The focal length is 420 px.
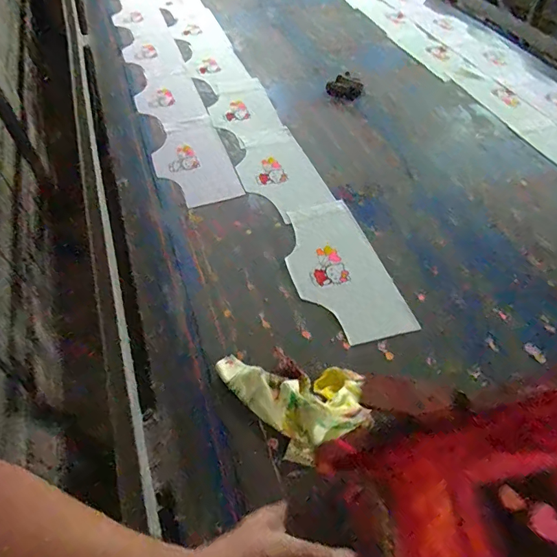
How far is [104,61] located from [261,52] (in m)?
0.43

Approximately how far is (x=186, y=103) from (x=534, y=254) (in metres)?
0.83

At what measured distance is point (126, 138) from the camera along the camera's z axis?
3.173 feet

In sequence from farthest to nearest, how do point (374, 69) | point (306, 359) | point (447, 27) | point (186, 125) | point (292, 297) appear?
point (447, 27) > point (374, 69) > point (186, 125) > point (292, 297) > point (306, 359)

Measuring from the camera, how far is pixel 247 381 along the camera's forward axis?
22.71 inches

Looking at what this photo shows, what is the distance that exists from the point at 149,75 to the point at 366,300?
2.943 ft

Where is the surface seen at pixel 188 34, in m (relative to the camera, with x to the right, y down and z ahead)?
(-0.274, -0.742, 1.282)

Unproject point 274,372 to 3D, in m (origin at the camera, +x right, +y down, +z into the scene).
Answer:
(-0.005, 0.132, 0.591)

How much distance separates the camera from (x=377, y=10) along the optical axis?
138.7 centimetres

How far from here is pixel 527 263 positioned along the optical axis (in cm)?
70.6

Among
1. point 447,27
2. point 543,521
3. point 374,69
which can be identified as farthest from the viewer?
point 447,27

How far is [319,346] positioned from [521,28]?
1928 mm

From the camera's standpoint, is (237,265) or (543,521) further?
(237,265)

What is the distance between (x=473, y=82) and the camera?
1.11 m

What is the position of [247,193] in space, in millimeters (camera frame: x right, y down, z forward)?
(-62, -169, 840)

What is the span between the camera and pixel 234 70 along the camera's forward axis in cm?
112.6

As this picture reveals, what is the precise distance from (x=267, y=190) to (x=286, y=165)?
0.08 m

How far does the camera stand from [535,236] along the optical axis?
741mm

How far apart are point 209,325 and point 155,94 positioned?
0.69m

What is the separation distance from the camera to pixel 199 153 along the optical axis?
92.3 centimetres

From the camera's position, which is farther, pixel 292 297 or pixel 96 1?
pixel 96 1

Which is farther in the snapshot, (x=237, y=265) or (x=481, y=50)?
(x=481, y=50)

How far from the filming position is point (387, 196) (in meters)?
0.84
